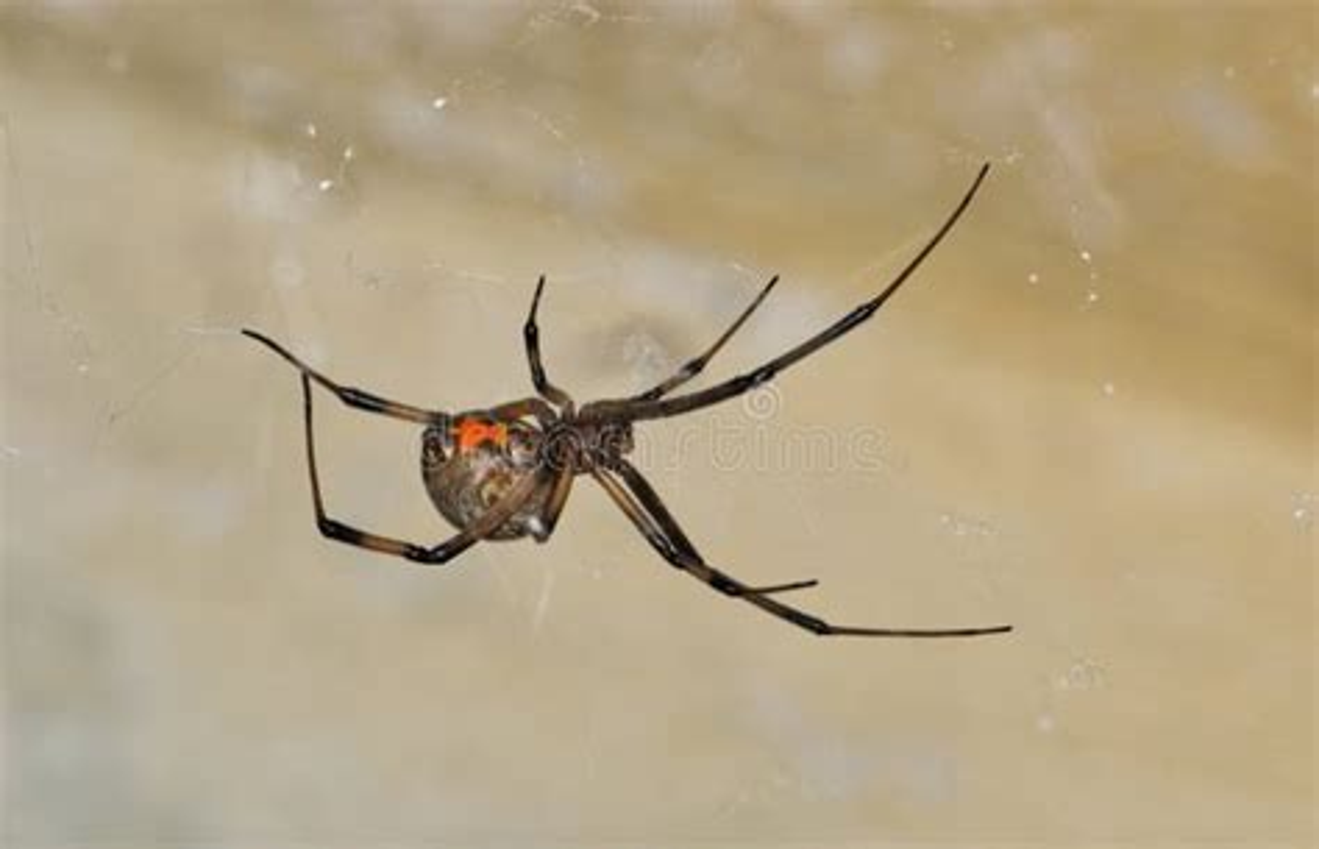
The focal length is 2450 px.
(1) Checking: how far is the spider seen at (571, 443) from my camera right now (millimetres)? Roughly is fine.
Solution: Close to 129 millimeters.
(2) Estimate the camera's range to the point at (1209, 243). Answer in millimetres. Roughly is fine.
Solution: Looks like 140 millimeters.
(3) For this image, determine the depth of the point at (1203, 23). Answer in millimetres. Roughly is fine.
Solution: 136 millimeters from the camera.
